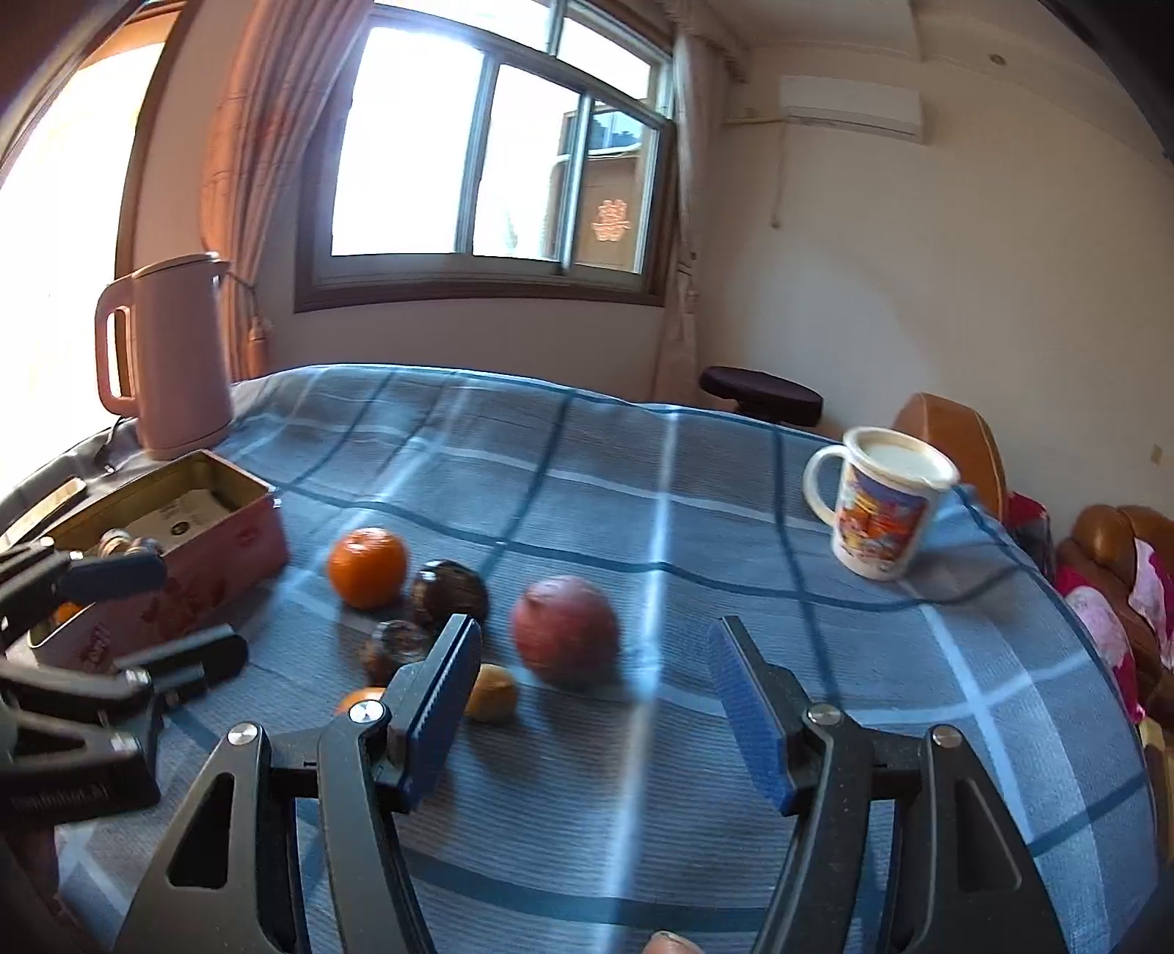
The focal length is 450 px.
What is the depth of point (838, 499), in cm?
32.4
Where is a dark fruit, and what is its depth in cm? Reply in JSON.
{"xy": [446, 588], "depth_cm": 20.7}
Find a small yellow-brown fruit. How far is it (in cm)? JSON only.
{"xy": [495, 690], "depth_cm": 16.7}
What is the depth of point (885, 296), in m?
1.716
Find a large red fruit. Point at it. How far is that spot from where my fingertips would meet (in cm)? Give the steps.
Where the fingertips would meet: pixel (595, 629), depth ≈ 12.9 cm
Large red fruit: pixel (564, 624), depth ≈ 17.8 cm
Ahead = object depth - fingertip depth = 17.8 - 12.9 = 4.9 cm
Right of the fingertips ≈ -1.2 cm
Down from the fingertips ≈ 1.1 cm
Total distance = √(ahead² + right² + down²) = √(4.9² + (-1.2)² + 1.1²) = 5.2 cm
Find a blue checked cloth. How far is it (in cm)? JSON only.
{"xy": [605, 820], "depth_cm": 13.7}
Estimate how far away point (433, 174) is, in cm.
113.1
